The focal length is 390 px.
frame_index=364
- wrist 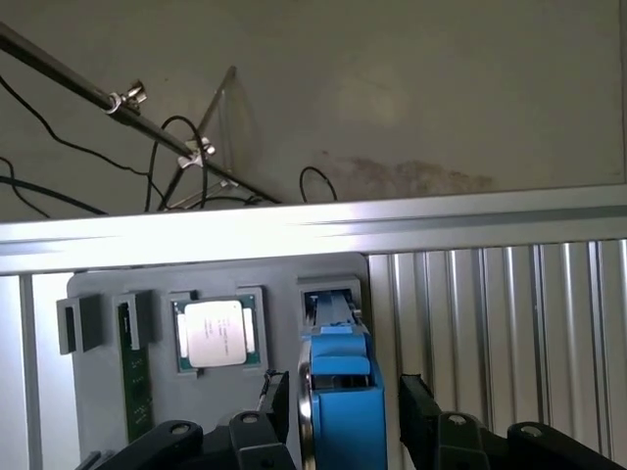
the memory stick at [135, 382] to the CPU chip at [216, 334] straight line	6.0 cm
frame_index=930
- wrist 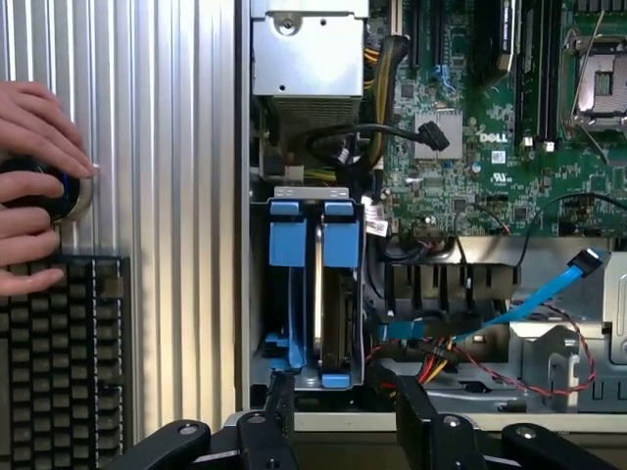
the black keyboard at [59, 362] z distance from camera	36.2 cm
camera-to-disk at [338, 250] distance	23.2 cm
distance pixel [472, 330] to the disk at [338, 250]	9.0 cm
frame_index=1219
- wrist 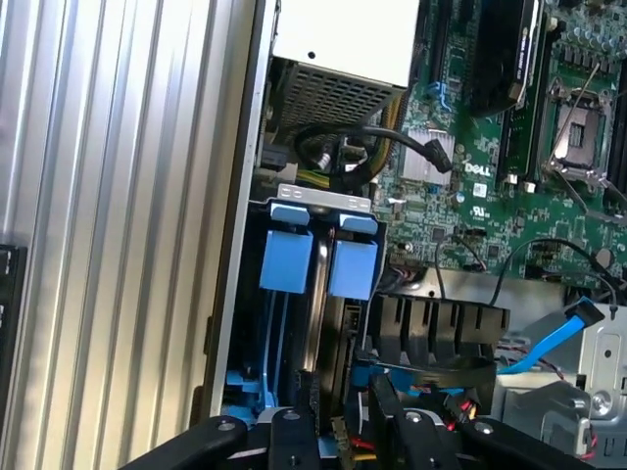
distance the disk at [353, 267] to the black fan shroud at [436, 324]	11.2 cm
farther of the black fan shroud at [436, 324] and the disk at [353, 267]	the black fan shroud
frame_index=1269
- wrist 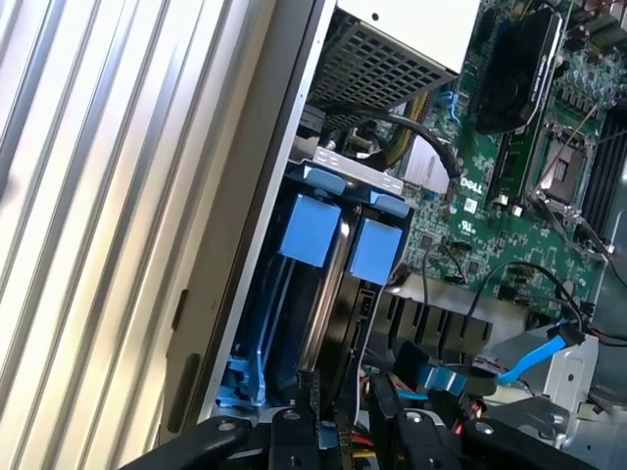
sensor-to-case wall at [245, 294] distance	14.0 cm
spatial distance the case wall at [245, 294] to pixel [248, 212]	3.0 cm
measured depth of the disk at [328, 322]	17.1 cm
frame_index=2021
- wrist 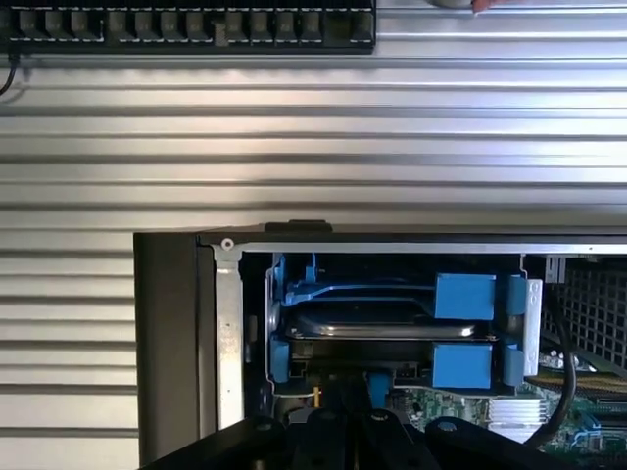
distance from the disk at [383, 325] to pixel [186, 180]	22.6 cm
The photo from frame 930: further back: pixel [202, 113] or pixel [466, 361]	pixel [202, 113]
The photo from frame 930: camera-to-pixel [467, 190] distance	36.6 cm
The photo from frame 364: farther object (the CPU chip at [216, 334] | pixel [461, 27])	pixel [461, 27]
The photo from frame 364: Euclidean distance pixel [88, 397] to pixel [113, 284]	7.9 cm
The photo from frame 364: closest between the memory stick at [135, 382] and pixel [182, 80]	the memory stick at [135, 382]
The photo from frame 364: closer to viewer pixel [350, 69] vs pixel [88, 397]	pixel [88, 397]
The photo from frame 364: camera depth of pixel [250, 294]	25.3 cm
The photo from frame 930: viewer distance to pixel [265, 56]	21.7 cm
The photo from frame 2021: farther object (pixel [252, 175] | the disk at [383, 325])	pixel [252, 175]
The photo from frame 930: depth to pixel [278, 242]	23.1 cm
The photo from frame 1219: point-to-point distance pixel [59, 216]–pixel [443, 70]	33.6 cm
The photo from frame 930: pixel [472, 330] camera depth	22.0 cm
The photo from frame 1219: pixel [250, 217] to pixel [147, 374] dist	21.6 cm
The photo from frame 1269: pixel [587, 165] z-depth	40.4 cm
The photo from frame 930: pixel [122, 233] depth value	39.2 cm
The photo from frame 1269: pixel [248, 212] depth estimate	14.1 cm
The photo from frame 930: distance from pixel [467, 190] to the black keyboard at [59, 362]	42.1 cm
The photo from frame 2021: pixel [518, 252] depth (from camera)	15.8 cm
